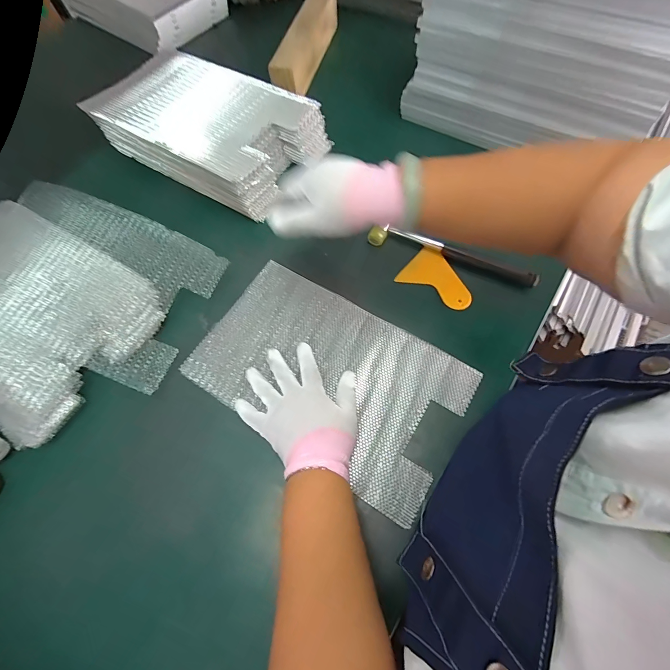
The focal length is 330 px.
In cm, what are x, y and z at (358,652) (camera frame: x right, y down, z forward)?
(1.7, 23.1, 24.0)

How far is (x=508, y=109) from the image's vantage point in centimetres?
49.2

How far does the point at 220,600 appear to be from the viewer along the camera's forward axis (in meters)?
0.331

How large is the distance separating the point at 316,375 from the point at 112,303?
0.276 metres

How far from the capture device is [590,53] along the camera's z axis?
15.72 inches

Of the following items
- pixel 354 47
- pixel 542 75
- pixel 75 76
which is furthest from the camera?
pixel 75 76

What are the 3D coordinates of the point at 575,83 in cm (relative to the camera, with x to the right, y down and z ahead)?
(31.1, -32.7, 42.7)

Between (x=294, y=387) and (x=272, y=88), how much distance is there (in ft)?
1.635

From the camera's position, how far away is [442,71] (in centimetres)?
50.1

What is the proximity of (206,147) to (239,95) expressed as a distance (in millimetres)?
127

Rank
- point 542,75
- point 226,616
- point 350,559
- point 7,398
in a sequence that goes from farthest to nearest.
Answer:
point 542,75
point 7,398
point 226,616
point 350,559

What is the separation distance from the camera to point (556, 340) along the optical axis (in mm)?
610

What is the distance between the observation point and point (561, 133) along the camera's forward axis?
482 millimetres

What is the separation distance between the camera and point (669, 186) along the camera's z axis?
20.3 centimetres

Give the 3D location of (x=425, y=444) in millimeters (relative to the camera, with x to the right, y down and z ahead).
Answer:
(105, 126, 380)

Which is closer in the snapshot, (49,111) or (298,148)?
(298,148)

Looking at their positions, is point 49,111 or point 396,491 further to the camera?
point 49,111

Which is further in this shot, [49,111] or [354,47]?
[49,111]

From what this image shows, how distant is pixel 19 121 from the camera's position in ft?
3.018

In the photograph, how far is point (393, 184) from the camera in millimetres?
299

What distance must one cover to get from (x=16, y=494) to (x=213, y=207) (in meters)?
0.467

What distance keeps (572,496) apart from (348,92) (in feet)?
3.072

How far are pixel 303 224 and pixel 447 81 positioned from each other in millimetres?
385
